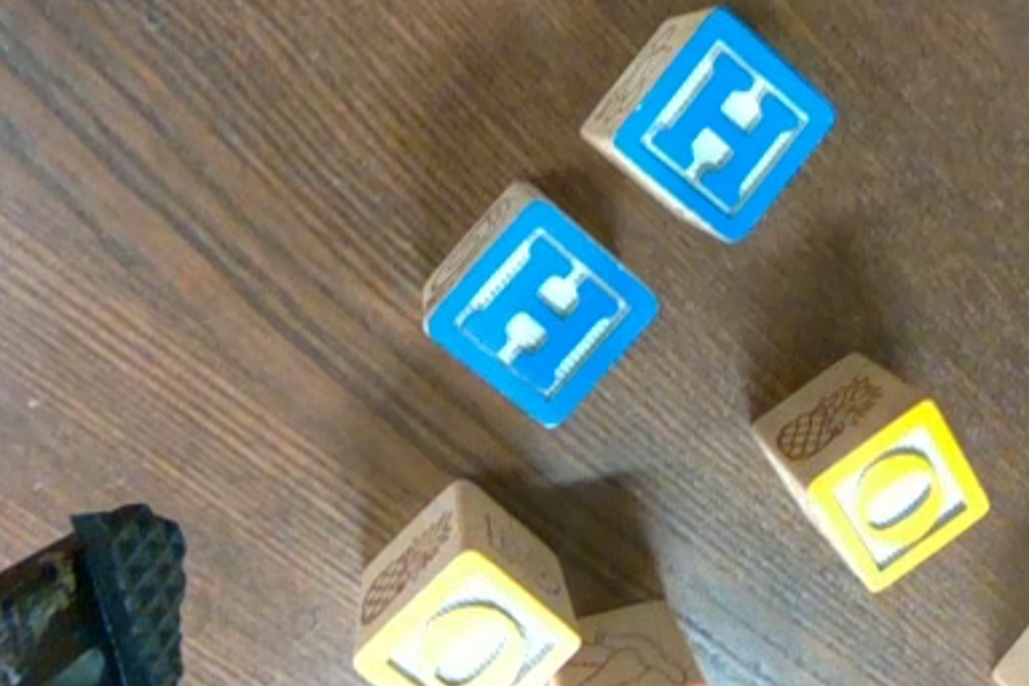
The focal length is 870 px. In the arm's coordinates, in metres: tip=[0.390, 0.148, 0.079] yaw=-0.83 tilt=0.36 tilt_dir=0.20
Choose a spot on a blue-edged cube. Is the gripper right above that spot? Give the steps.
Blue-edged cube: pixel (539, 309)
Going straight down, the gripper lands at: (540, 388)
Offset right in the image: about 0.000 m
Offset up in the image: about 0.015 m
Image right, in the arm's axes = (cos(yaw), sin(yaw)) = (cos(-0.83), sin(-0.83)) = (0.675, -0.738)
Image up, in the arm's axes = (-sin(yaw), cos(yaw)) = (0.738, 0.675)
Move = offset right * image right + offset up * image up = 0.000 * (0.675, -0.738) + 0.015 * (0.738, 0.675) = (0.011, 0.010) m
New position = tip + move = (0.390, 0.148) + (0.011, 0.010) = (0.401, 0.158) m
Length of the move = sqrt(0.011^2 + 0.010^2) = 0.015 m
Lined up (within 0.02 m)? 0.015 < 0.02, so yes
